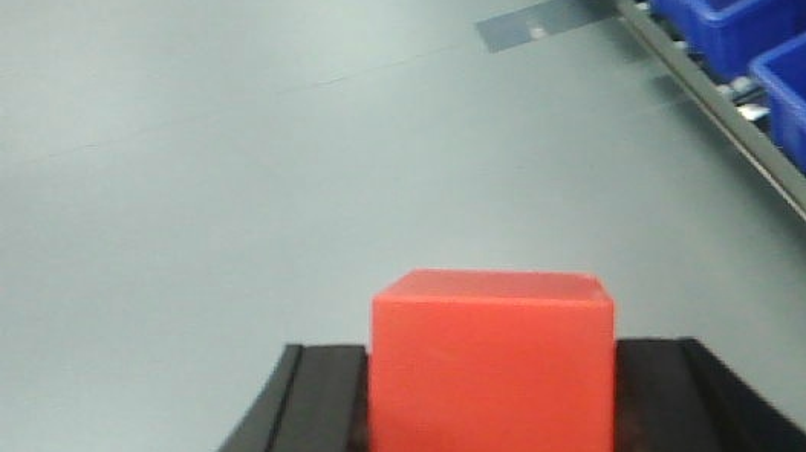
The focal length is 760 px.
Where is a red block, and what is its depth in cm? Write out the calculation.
Location: (494, 362)
Opposite edges: (369, 404), (612, 408)
Size in the image = √((612 − 369)² + (408 − 404)²) = 243 px
Real size ≈ 3.5 cm
Distance from the camera = focal length × real size / size in the image = 760 × 3.5 / 243 = 10.9 cm
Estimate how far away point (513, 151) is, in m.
1.55
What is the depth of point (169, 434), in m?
1.21
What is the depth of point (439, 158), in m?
1.51
